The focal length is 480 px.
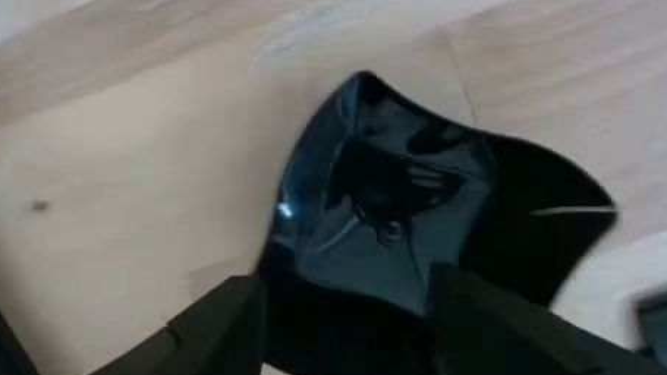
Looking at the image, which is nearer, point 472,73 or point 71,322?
point 472,73

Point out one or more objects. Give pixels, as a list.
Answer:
- glossy black wavy-edged mini plate [412,221]

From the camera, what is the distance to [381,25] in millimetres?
155

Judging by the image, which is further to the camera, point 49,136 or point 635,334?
point 635,334

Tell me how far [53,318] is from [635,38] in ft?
0.762

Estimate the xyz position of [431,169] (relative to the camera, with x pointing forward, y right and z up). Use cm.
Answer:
(14.5, 2.9, 0.5)

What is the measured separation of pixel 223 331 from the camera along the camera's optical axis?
0.235 ft

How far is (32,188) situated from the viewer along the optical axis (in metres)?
0.165

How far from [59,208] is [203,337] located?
12.9cm

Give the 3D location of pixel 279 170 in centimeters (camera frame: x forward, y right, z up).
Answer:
(16.7, -1.9, 0.6)

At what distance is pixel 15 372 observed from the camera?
0.177m

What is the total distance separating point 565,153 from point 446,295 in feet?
0.318

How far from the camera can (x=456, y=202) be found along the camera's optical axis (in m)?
0.147

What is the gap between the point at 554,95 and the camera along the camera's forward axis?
0.534ft

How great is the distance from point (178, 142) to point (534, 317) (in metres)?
0.127

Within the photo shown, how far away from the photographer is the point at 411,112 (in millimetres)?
144

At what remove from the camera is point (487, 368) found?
80mm
